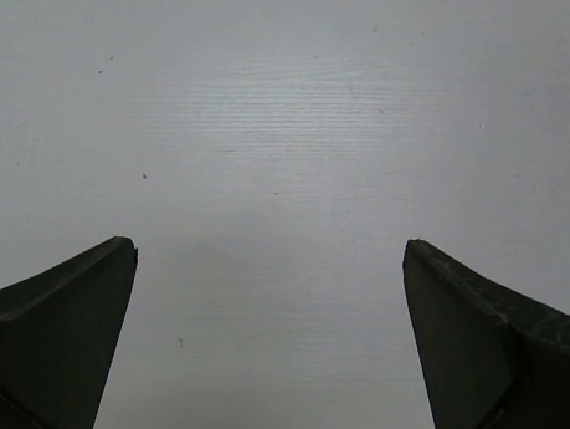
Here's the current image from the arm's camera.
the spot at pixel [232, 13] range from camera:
41.3cm
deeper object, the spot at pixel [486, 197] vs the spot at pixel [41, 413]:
the spot at pixel [486, 197]
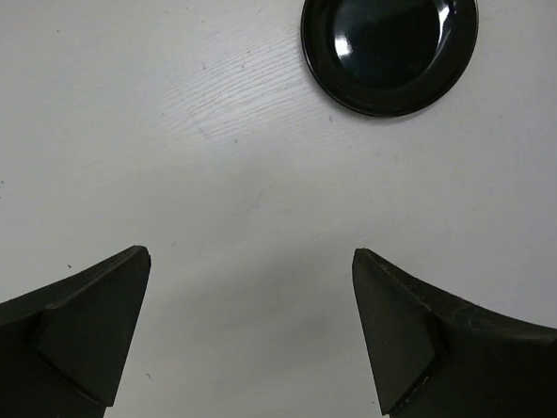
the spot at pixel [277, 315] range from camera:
36.7cm
